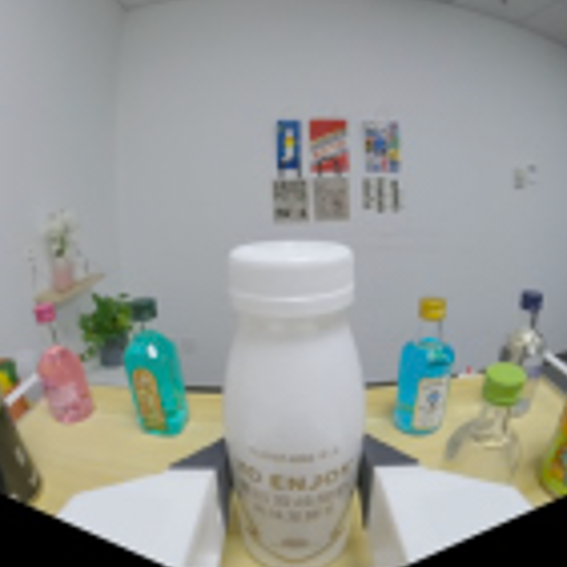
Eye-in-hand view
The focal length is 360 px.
Prompt: How far does the white milk bottle at (291, 408) lie from the point of view of this shot in cm? No need to be exact. Spell it out.
Response: Ten centimetres.

Prompt: depth of point (444, 98)
(Unit: cm) No need to be exact. Spell it out.
Response: One hundred seventy centimetres.

Prompt: So how far away from us is point (311, 552) in this picture in cm? No need to be exact. Spell it out.
Response: Twelve centimetres.

Prompt: Judging by depth only, is the pale yellow tabletop at (106, 448) nearer to the viewer than point (375, 287)? Return a boolean.
Response: True

Prompt: Length of the straight line joining the white milk bottle at (291, 408) and the pale yellow tabletop at (106, 448) in cm? No need to be exact. Spell it out.
Response: Nineteen centimetres.

Prompt: Which is at a greater distance from the camera, the small potted plant at (106, 327) or the plain white walls at (199, 118)?
Response: The plain white walls.

Prompt: Point (432, 166) — depth in cm? No need to be exact. Spell it out.
Response: One hundred eighty centimetres.

